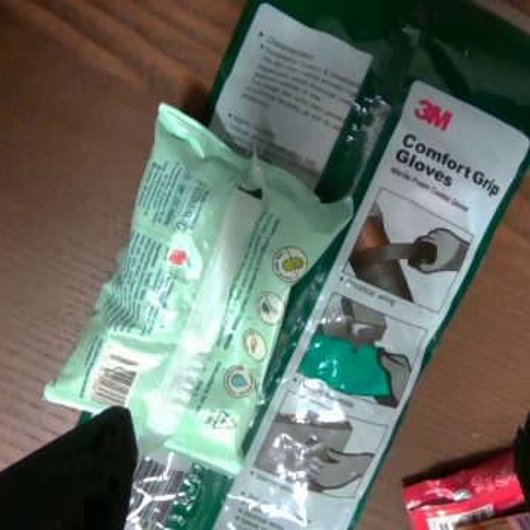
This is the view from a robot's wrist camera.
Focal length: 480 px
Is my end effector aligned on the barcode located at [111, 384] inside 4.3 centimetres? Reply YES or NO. NO
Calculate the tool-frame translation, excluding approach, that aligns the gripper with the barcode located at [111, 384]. left: 8.1 centimetres, then down: 5.0 centimetres
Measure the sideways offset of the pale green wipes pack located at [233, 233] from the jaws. left: 3.2 centimetres
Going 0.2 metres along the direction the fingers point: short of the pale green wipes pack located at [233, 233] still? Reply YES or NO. NO
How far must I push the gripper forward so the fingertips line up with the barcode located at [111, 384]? 7.4 centimetres
